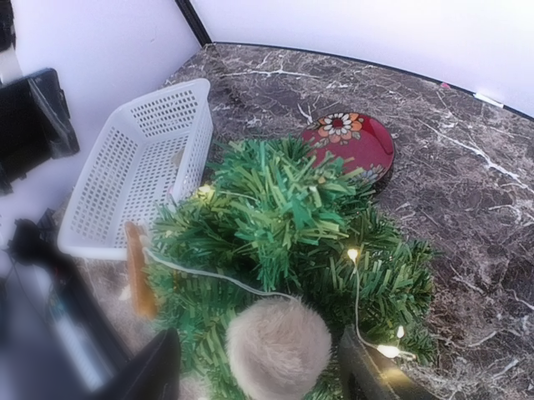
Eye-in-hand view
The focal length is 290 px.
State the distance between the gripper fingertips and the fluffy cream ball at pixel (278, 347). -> 15 mm
